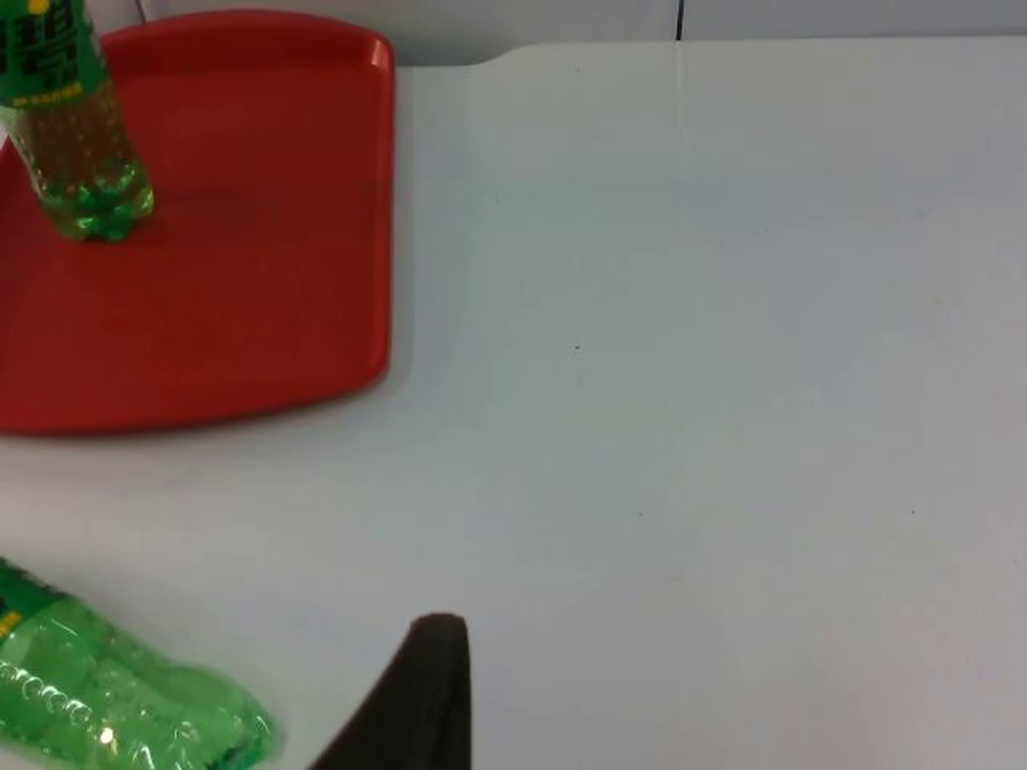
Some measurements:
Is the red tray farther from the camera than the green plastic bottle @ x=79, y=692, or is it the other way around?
red tray
